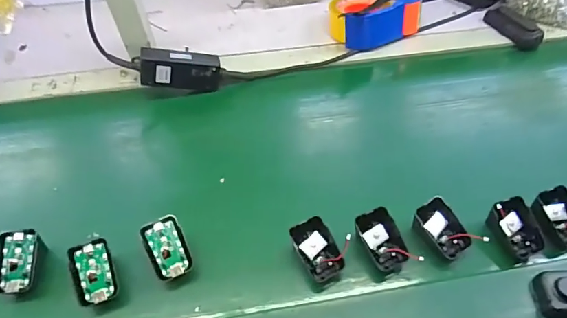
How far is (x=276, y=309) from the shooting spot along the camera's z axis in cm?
45.3

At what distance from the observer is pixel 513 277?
45.4cm

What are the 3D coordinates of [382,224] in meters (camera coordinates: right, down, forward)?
(0.118, 0.079, 0.490)

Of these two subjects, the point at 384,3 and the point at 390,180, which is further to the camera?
the point at 384,3

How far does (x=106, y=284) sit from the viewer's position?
1.525ft

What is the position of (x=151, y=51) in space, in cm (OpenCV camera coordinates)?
(-19.3, -15.7, 64.2)

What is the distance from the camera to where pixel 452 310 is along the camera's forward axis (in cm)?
43.7

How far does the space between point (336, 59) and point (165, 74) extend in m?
0.28

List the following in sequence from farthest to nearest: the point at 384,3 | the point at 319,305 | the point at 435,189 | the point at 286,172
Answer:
the point at 384,3
the point at 286,172
the point at 435,189
the point at 319,305

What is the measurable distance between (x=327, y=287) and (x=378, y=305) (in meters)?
0.07

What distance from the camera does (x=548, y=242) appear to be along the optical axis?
47.8 cm

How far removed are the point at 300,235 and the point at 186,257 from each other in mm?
132

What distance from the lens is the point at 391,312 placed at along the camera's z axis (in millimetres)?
435

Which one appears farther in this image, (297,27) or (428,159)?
(297,27)

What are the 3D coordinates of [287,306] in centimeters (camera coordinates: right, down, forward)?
(0.5, 16.3, 45.8)

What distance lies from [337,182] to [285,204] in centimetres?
8.6

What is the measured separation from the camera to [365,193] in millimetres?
625

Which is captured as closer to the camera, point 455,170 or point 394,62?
point 455,170

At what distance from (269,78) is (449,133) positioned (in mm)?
302

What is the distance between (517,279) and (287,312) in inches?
10.25

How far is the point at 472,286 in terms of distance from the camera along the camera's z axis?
0.45 meters

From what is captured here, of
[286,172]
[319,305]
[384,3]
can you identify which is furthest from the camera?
[384,3]

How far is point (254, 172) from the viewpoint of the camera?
668 millimetres
